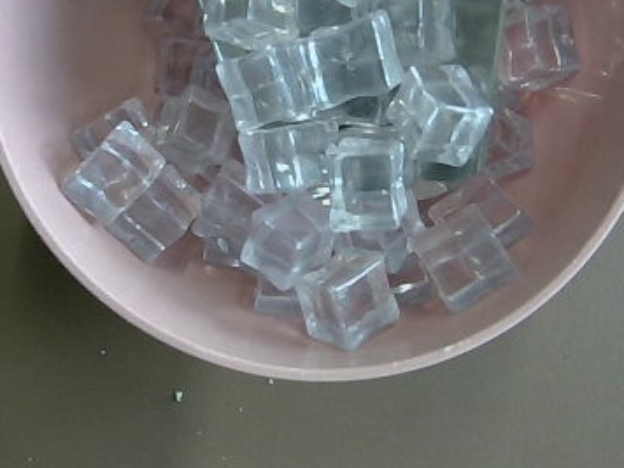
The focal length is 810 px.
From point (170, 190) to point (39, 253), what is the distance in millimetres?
88

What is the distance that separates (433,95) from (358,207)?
0.130 ft

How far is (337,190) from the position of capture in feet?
0.804

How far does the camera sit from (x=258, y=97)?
24.3 centimetres

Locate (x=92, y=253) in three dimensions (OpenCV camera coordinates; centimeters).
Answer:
(-6.7, 0.6, 24.4)

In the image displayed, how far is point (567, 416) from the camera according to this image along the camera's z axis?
0.336m

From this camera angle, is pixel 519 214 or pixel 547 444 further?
pixel 547 444

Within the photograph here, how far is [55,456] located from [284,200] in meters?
0.156

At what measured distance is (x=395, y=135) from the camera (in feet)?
0.810

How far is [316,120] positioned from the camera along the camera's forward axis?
246 millimetres

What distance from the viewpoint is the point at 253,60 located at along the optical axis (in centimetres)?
24.1

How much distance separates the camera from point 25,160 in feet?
0.779

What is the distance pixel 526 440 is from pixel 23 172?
223 millimetres

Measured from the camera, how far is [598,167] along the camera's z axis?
0.836 feet

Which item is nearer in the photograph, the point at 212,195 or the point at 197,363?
the point at 212,195

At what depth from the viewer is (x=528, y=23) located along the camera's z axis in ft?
0.914

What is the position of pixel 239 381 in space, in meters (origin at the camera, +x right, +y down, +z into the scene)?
(-0.030, 0.060, 0.329)

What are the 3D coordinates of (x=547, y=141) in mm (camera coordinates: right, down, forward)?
(82, -33, 287)

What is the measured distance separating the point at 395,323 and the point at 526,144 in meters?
0.084

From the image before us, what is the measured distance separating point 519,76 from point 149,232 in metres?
0.136

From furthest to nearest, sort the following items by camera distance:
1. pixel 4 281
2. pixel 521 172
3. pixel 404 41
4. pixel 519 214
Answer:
pixel 4 281, pixel 521 172, pixel 519 214, pixel 404 41

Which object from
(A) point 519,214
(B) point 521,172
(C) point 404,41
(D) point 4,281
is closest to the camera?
(C) point 404,41

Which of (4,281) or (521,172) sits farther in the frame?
(4,281)
